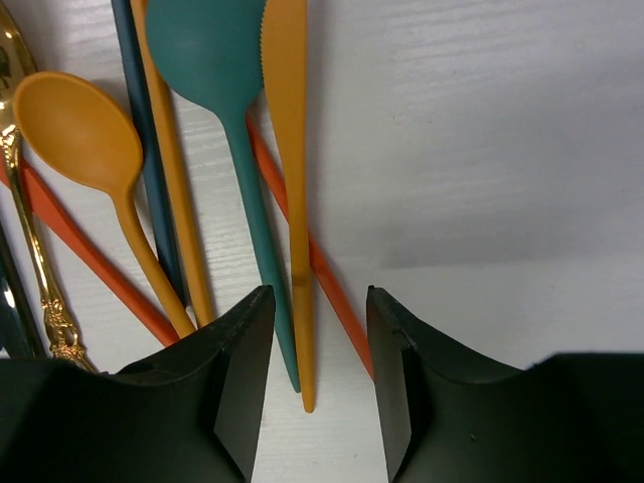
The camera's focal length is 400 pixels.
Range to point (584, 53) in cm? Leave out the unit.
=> 12.4
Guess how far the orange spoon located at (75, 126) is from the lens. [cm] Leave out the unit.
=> 13.3
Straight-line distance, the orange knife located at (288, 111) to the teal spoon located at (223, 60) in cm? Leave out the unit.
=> 2.5
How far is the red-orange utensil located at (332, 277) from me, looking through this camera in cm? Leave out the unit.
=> 16.2
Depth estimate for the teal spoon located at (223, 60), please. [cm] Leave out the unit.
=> 12.3
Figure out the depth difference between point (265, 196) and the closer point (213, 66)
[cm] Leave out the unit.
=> 2.7
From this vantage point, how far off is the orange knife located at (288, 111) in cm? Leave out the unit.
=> 12.8
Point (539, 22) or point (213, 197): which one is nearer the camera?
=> point (539, 22)
